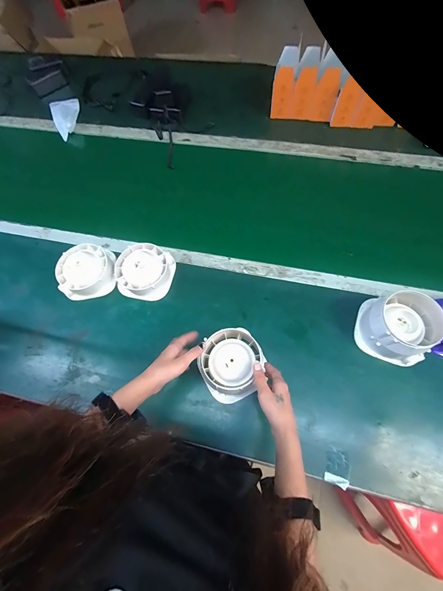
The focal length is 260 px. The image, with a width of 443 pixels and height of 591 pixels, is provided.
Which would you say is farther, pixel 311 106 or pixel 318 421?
pixel 311 106

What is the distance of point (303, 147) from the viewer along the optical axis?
833mm

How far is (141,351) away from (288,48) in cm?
98.8

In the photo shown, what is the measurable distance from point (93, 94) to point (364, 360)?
52.22 inches

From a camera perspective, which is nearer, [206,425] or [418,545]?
[206,425]

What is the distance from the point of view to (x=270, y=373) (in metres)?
0.50

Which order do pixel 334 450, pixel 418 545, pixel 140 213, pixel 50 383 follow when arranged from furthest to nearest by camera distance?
pixel 140 213 → pixel 418 545 → pixel 50 383 → pixel 334 450

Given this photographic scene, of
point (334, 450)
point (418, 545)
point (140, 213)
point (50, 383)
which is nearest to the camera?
point (334, 450)

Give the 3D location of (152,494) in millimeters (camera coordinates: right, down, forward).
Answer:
(-48, 137, 183)

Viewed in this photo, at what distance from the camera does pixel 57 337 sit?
62.7cm

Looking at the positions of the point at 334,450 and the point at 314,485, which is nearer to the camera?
the point at 334,450

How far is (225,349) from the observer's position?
1.777 feet

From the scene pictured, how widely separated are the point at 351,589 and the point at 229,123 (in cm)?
182.2

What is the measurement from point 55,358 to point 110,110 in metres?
0.89

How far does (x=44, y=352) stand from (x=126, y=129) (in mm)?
786

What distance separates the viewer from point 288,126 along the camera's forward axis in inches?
36.49

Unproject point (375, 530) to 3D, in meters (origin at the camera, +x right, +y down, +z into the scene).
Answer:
(0.576, 0.882, 0.991)

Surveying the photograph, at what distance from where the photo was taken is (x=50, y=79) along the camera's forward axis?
3.414 ft

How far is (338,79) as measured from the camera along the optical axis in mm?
766

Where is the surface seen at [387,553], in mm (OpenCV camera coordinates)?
(655, 1021, 1046)

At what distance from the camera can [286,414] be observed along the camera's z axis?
0.42m

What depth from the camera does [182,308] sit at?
0.65m

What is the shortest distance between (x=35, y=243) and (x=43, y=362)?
14.31 inches
